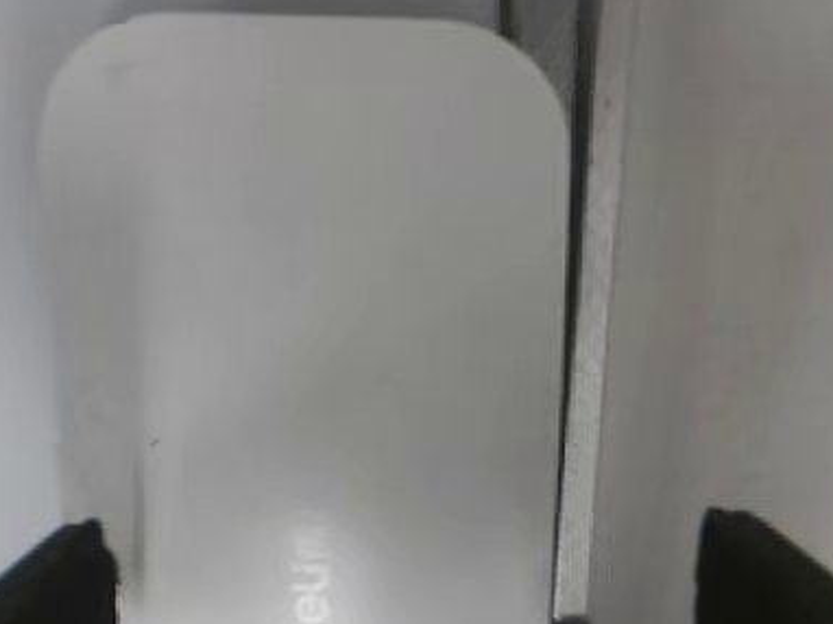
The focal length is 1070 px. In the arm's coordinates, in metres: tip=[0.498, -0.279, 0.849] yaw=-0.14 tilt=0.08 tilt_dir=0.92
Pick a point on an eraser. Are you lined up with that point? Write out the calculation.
Eraser: at (321, 411)
Spot straight below the gripper: (391, 510)
Error right in the image ≈ -0.009 m
Error up in the image ≈ 0.014 m
Image right, in the arm's axes = (cos(yaw), sin(yaw)) = (cos(-0.14), sin(-0.14)) = (0.990, -0.140)
Image up, in the arm's axes = (-sin(yaw), cos(yaw)) = (0.140, 0.990)
Move = error right × image right + error up × image up = -0.009 × (0.990, -0.140) + 0.014 × (0.140, 0.990) = (-0.007, 0.015) m
New position = tip + move = (0.498, -0.279) + (-0.007, 0.015) = (0.491, -0.264) m
Length of the move = √((-0.007)² + 0.015²) = 0.017 m
Lined up (within 0.02 m)? 0.017 < 0.02, so yes
